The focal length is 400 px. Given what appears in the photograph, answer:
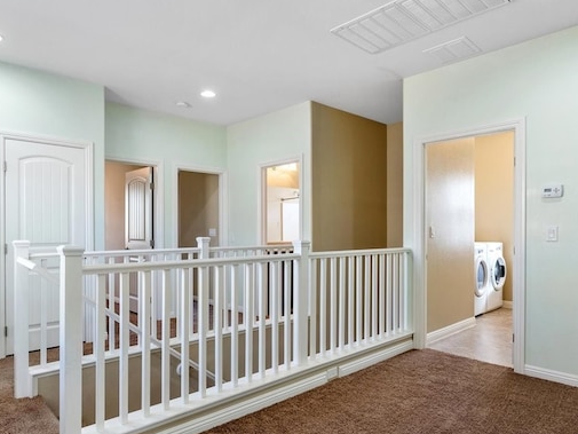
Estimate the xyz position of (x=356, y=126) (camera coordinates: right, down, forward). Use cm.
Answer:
(87, -118, 529)

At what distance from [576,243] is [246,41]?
9.39 feet

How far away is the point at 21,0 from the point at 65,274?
6.35ft

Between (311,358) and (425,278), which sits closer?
(311,358)

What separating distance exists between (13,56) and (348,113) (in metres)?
3.62

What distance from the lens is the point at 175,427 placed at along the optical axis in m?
2.03

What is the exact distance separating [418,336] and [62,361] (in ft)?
10.2

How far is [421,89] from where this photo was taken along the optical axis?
150 inches

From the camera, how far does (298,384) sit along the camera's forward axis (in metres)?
2.71

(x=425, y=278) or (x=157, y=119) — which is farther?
(x=157, y=119)

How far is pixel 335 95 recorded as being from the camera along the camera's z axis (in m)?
4.47

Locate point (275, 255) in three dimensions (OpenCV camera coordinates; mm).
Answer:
(-97, 267, 2686)

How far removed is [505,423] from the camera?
235 cm

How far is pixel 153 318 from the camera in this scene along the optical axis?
3750 mm

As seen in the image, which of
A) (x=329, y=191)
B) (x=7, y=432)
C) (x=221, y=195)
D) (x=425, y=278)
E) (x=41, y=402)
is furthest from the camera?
(x=221, y=195)

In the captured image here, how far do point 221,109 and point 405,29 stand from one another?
2.56m

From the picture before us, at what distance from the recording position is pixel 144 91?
13.7 ft

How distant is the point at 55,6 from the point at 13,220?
1.88 m

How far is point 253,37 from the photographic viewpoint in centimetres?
307

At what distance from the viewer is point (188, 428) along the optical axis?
2.08m

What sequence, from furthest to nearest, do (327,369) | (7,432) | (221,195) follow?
(221,195) > (327,369) > (7,432)

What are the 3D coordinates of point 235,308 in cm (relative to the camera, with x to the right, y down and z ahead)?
(-34, 58, 245)
